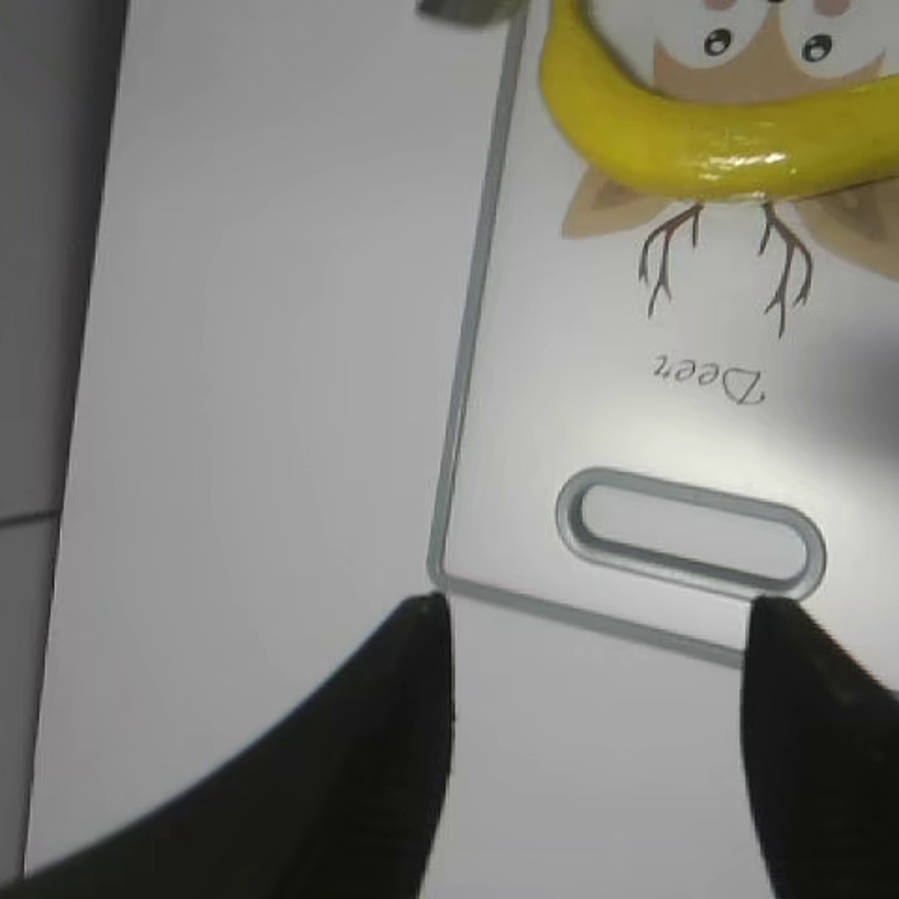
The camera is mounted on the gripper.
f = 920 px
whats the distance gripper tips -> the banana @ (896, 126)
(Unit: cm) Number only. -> 26.0
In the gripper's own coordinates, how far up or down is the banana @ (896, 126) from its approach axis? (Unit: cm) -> up: 5.6
